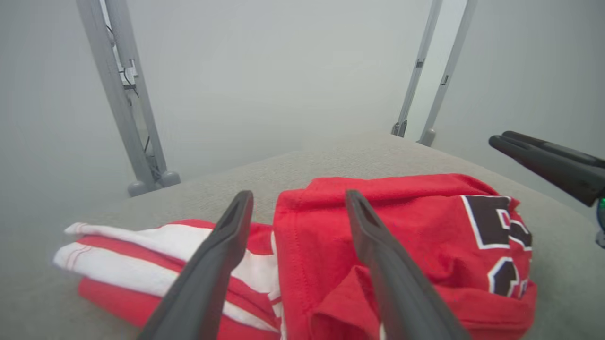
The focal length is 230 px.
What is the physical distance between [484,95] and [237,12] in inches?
31.45

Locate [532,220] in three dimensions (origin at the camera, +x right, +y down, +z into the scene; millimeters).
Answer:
(355, 66, 341)

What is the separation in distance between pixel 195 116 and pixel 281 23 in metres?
0.317

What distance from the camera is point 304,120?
765 mm

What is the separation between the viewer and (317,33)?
2.108 feet

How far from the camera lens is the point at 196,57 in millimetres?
502

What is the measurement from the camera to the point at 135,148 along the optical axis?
0.515 metres

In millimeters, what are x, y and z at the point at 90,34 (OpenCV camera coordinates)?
(-370, -252, 382)

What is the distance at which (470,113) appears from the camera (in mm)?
802

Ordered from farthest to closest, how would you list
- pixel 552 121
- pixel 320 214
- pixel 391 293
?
pixel 552 121, pixel 320 214, pixel 391 293

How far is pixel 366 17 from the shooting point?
70.8 cm

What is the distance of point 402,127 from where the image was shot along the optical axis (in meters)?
1.063

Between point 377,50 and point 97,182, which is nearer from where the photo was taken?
point 97,182

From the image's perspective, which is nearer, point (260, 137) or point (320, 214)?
point (320, 214)

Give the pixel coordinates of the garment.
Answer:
(416, 236)

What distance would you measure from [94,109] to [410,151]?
0.662m

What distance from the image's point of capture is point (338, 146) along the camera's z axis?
521 mm

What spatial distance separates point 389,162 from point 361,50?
49.2cm
